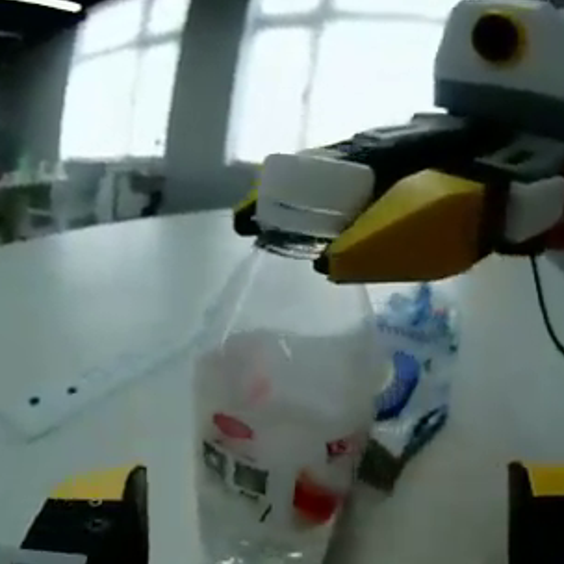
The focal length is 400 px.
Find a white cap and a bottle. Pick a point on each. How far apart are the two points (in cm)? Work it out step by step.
White cap: pixel (314, 192), depth ≈ 9.6 cm
Bottle: pixel (290, 371), depth ≈ 10.3 cm
Gap across the image ≈ 4.6 cm
Depth gap = 10.3 - 9.6 = 0.7 cm
Straight-line distance = √(gap across the image² + depth gap²) = √(4.6² + 0.7²) = 4.7 cm
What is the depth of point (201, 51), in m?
2.52
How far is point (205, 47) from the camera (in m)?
2.50
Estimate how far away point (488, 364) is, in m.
0.41
